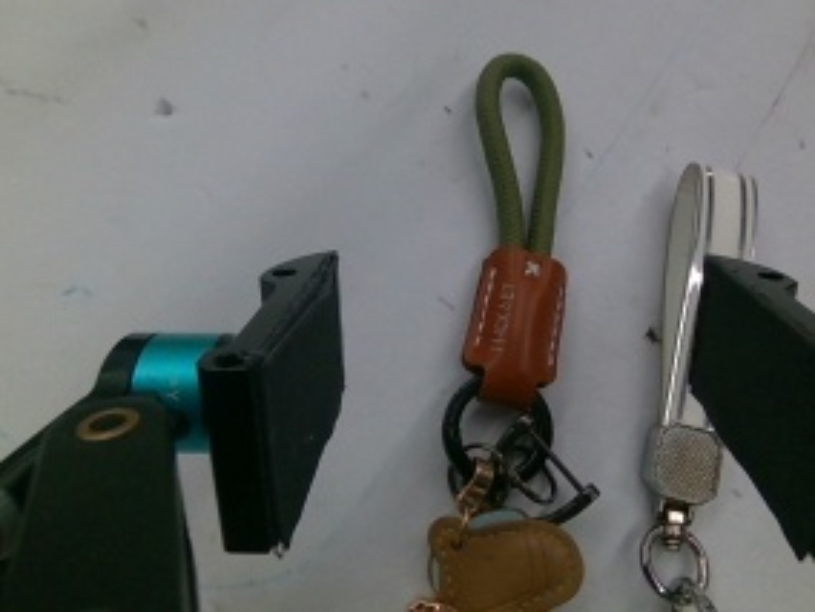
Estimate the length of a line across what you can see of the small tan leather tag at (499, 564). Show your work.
Actual size ≈ 3.5 cm
Opposite edges: (429, 564), (583, 564)
Size in the image = 583 - 429 = 154 px
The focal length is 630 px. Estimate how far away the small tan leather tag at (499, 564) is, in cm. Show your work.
Distance = focal length · actual size / size in the image = 630 · 3.5 / 154 = 14.3 cm
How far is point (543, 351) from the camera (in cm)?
15.3
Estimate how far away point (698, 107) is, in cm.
19.9
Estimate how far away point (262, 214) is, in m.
0.17
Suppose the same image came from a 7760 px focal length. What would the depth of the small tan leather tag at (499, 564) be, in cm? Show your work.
Distance = focal length · actual size / size in the image = 7760 · 3.5 / 154 = 176.4 cm
